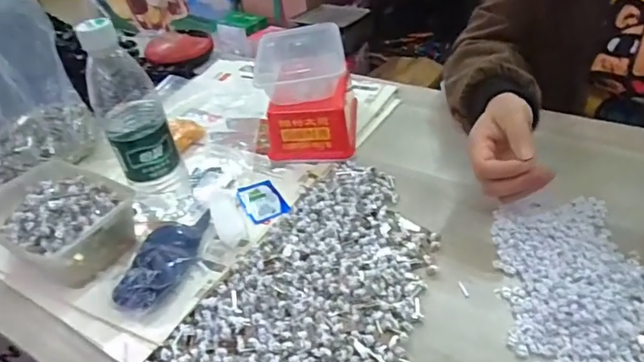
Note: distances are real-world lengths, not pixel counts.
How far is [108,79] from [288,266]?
249 mm

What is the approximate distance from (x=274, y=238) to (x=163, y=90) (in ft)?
1.29

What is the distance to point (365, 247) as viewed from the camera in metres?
0.49

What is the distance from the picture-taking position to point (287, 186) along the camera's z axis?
583mm

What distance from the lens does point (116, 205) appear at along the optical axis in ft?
1.64

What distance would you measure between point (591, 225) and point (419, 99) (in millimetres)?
319

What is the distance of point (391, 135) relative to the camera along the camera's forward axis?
2.163 feet

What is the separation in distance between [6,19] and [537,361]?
0.66 meters

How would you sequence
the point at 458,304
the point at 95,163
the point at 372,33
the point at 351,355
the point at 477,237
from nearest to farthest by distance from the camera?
the point at 351,355 → the point at 458,304 → the point at 477,237 → the point at 95,163 → the point at 372,33

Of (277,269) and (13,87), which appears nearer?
(277,269)

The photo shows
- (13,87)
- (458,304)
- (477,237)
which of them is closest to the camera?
(458,304)

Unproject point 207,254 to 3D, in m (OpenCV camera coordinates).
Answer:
(-0.122, 0.078, 0.510)

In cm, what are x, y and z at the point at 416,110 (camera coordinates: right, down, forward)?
(13.8, -10.3, 70.5)

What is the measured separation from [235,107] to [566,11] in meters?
0.51

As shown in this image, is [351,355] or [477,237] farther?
[477,237]

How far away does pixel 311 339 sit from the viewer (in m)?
0.41

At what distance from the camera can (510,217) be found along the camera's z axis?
51.4 cm

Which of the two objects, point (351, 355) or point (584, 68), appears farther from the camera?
point (584, 68)

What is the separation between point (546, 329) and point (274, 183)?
1.094 feet

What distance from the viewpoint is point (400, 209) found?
552 mm

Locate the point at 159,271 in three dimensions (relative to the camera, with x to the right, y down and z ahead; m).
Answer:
(-0.154, 0.086, 0.457)

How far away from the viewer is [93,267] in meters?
0.49

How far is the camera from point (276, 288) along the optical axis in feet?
1.48
